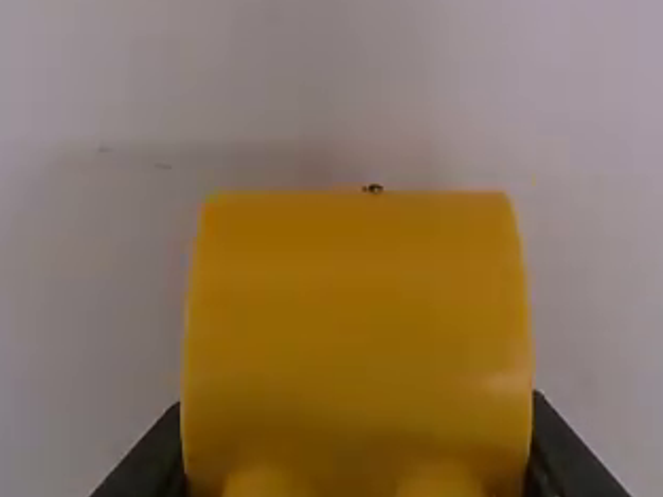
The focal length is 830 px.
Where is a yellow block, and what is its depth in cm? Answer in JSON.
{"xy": [359, 369], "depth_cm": 7.4}
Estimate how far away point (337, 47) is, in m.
0.103
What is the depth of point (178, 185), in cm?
10.5
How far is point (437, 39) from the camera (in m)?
0.104
